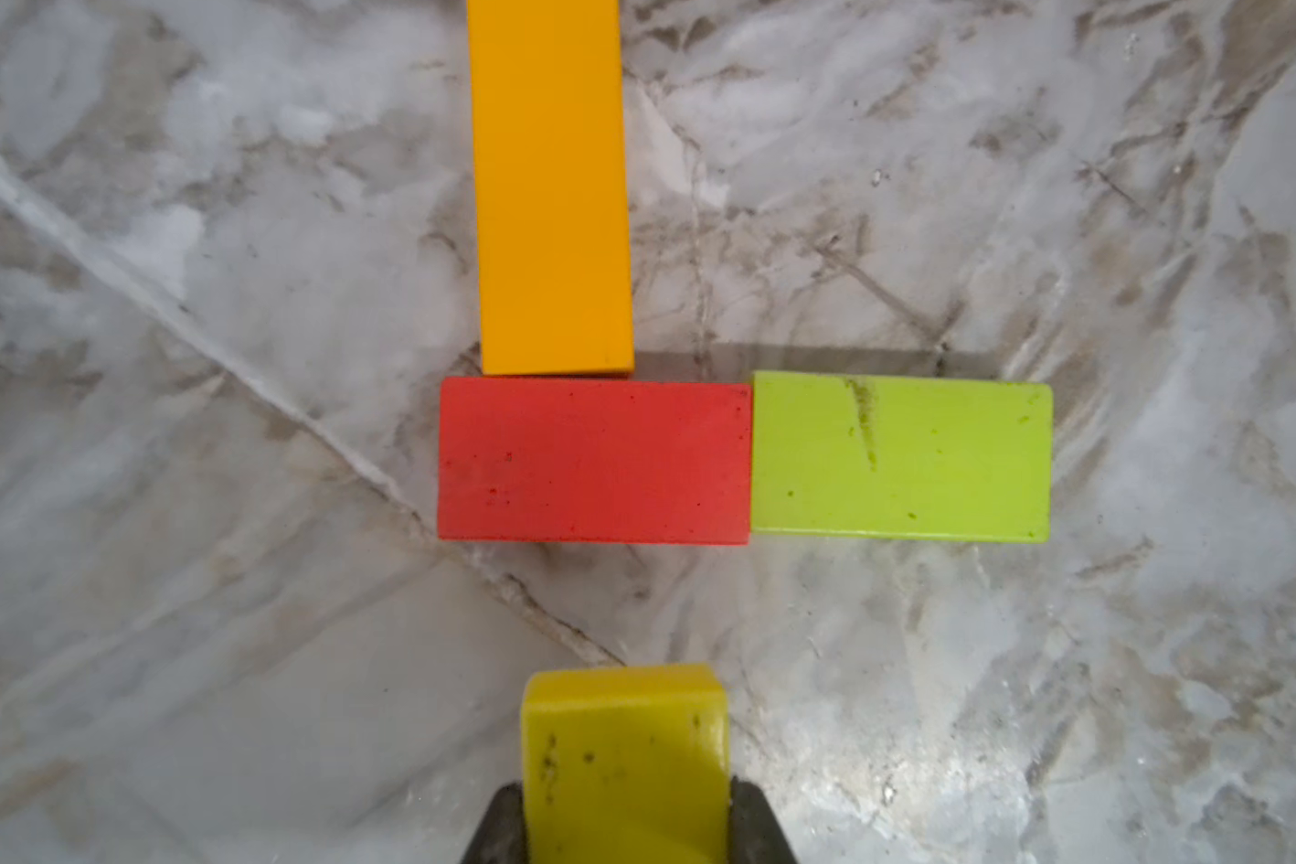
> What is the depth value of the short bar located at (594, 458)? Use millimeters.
121
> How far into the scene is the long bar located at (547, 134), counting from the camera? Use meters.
0.121
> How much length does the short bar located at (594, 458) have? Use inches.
2.4
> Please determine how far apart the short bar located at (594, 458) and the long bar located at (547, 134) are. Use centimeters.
6.1
